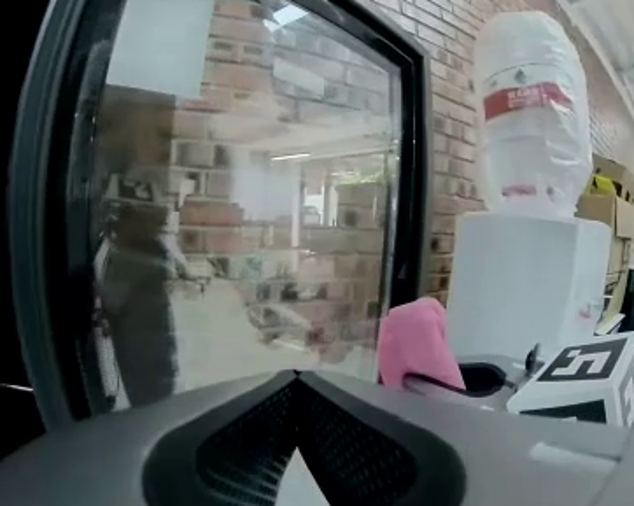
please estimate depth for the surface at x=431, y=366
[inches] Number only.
8.8
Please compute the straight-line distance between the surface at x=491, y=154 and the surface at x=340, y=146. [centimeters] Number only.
45.9
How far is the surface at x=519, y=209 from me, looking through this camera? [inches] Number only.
18.6
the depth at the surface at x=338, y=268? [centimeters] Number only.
27.6
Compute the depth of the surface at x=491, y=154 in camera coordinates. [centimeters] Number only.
51.4
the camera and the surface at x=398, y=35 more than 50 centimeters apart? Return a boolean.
False
